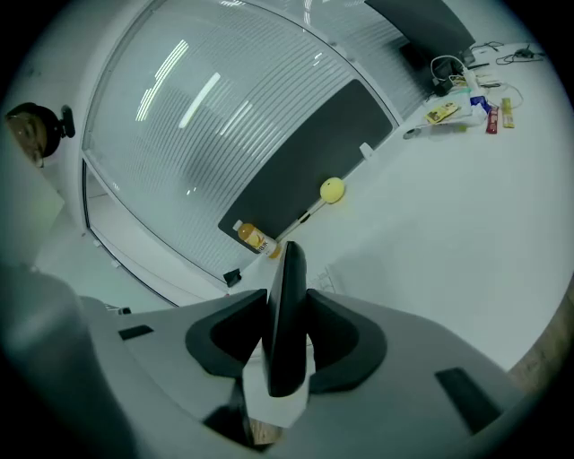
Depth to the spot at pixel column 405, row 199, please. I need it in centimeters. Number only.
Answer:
22
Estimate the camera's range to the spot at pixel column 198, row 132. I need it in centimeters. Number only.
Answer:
39
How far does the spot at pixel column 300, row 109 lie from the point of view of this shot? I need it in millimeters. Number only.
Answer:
369
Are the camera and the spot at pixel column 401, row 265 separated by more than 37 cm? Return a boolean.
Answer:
False
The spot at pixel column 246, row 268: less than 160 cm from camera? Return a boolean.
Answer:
True
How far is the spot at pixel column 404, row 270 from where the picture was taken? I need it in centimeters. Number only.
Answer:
16
